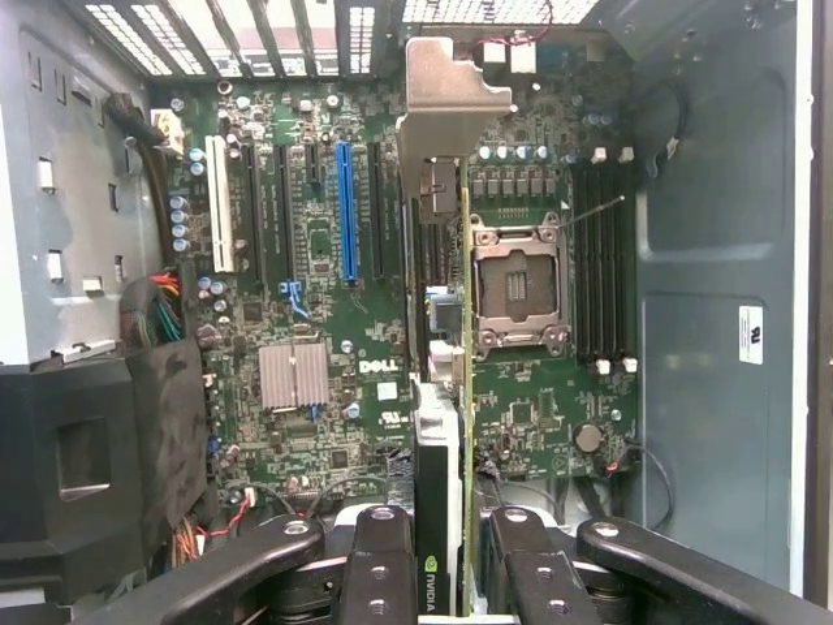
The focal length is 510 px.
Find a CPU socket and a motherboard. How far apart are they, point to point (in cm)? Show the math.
CPU socket: at (522, 306), depth: about 36.4 cm
Motherboard: at (296, 228), depth: about 34.5 cm
Gap across the image: about 16.5 cm
Depth gap = 36.4 - 34.5 = 1.9 cm
Total distance = sqrt(gap across the image^2 + depth gap^2) = sqrt(16.5^2 + 1.9^2) = 16.6 cm
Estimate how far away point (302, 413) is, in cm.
35.3
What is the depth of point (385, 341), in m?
0.357
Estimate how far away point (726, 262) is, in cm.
28.5
